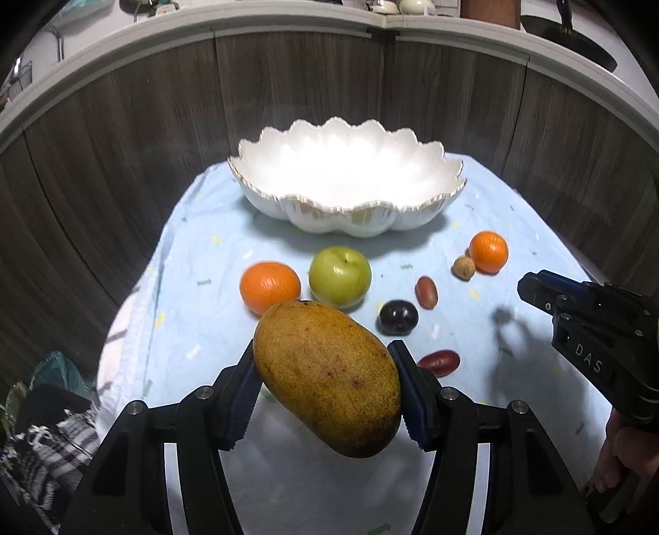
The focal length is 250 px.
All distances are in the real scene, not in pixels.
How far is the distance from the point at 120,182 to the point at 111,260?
0.569ft

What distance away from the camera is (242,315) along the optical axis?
0.637 ft

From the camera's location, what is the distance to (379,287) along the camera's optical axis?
21.7 centimetres

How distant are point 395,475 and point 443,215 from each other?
11.32 inches

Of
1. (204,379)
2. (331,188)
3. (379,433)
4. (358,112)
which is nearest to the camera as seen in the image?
(379,433)

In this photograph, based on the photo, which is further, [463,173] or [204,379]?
[463,173]

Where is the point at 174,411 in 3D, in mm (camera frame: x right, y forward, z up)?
(-51, 66, -45)

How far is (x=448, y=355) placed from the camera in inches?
6.14

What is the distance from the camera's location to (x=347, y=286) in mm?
176

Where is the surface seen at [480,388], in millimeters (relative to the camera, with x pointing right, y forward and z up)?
(113, 149, -80)

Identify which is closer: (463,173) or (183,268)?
(183,268)

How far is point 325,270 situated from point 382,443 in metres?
0.122

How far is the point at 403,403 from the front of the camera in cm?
8.6

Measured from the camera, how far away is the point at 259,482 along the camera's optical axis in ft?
0.368

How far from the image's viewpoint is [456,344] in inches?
6.94

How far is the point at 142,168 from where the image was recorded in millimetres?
344
